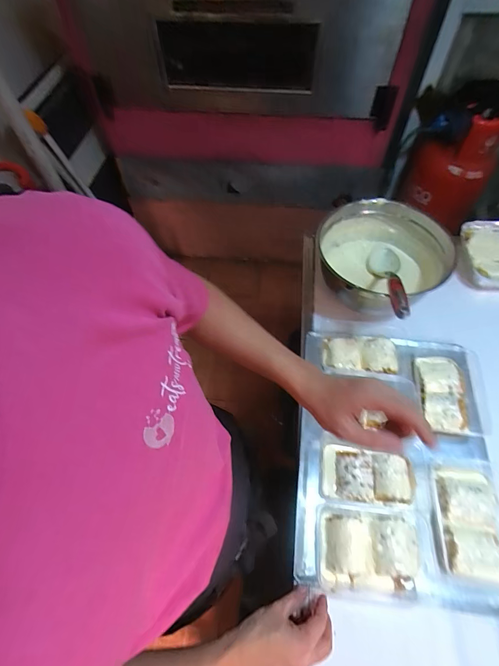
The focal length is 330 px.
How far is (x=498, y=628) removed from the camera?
18.81 inches

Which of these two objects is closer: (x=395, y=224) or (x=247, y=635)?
(x=247, y=635)

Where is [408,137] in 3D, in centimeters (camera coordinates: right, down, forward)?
(66.6, -81.5, 138.8)

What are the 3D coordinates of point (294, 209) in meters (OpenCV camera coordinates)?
(0.229, -0.623, 1.678)

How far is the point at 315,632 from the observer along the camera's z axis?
17.33 inches

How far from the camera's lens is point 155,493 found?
0.24 meters

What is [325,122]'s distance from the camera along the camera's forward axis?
4.301 feet

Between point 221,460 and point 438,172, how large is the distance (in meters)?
1.60

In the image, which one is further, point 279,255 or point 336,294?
point 279,255

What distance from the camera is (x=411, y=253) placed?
0.75 metres

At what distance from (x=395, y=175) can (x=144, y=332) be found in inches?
71.40

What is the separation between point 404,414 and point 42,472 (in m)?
0.31

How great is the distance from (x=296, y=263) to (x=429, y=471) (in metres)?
1.56

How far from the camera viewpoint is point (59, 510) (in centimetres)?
18.3

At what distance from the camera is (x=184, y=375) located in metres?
0.26

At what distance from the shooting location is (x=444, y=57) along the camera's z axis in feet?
4.02

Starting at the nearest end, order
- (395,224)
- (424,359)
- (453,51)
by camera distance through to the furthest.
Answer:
(424,359), (395,224), (453,51)

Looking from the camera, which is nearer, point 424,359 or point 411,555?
point 411,555

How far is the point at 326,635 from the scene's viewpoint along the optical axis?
1.498ft

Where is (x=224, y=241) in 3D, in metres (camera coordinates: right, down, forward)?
(-0.150, -0.550, 1.994)

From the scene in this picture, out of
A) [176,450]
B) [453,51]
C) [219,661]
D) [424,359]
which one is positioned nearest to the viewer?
[176,450]

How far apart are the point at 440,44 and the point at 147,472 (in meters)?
1.65

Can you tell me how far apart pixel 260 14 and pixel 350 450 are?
130.8 cm
